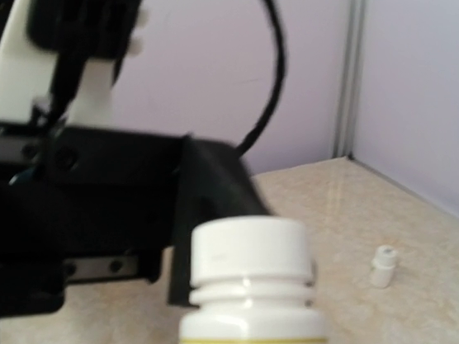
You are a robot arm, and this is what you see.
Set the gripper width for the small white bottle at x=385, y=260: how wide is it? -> 30 mm
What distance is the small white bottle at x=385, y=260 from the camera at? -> 504 mm
